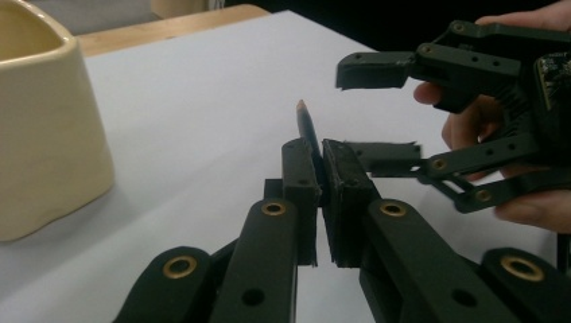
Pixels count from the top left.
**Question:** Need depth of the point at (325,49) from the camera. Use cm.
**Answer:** 47.9

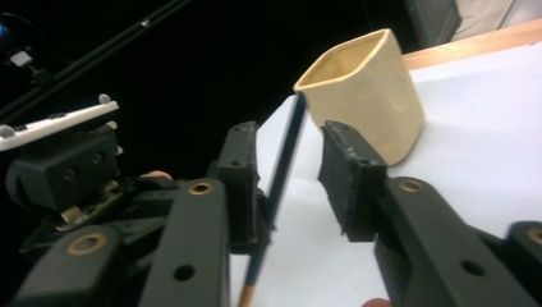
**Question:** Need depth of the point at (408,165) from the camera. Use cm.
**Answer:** 26.9

